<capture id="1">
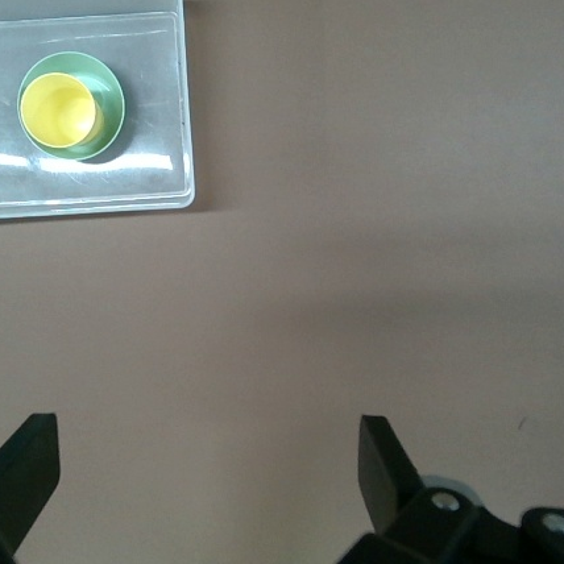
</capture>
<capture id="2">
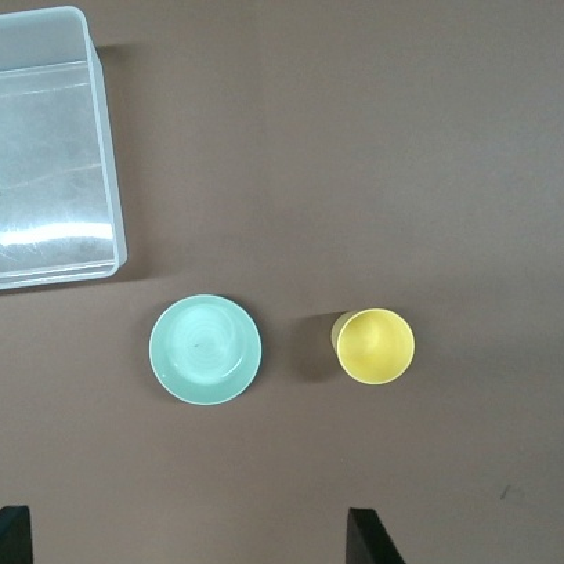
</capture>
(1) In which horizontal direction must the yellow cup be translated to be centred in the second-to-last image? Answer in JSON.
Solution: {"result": "right"}
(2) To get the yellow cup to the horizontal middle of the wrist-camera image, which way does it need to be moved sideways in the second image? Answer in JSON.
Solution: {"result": "left"}
